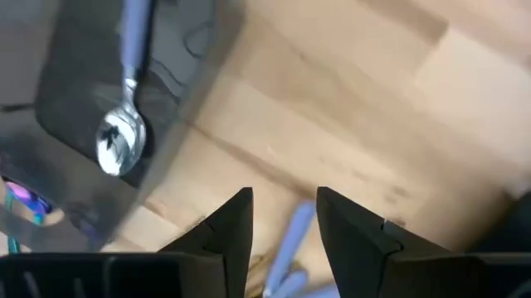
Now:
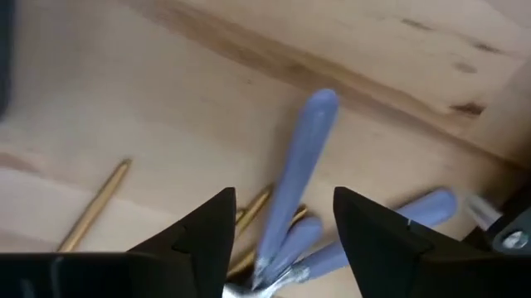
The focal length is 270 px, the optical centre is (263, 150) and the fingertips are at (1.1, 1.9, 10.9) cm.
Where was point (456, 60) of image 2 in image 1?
[384, 196]
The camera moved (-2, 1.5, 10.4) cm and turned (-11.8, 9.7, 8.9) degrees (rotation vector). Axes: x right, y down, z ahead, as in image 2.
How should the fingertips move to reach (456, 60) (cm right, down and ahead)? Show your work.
Same point in image 1: (384, 196)
Lens distortion: small
Corrected for the turn = (384, 196) rotated by (11.8, -9.7, -8.9) degrees = (333, 124)
Parallax in x = 333 - 456 = -123 px
Pixels from centre = 333 - 263 = 70 px
Depth = (focal length * move right - pixels from centre * move ahead) / parallax = (270 * (-2) - 70 * 10.4) / (-123) = (-540 - 728) / (-123) = -1268 / (-123) = 10.3 cm
Right of the camera ≈ 7.5 cm
Down from the camera ≈ -3.5 cm
From the fingertips = (right, down, depth) - fingertips = (7.5, -3.5, 10.3) - (1.1, 1.9, 10.9) = (6.4, -5.4, -0.6) cm
If I closed now, would that point be between the fingertips? no
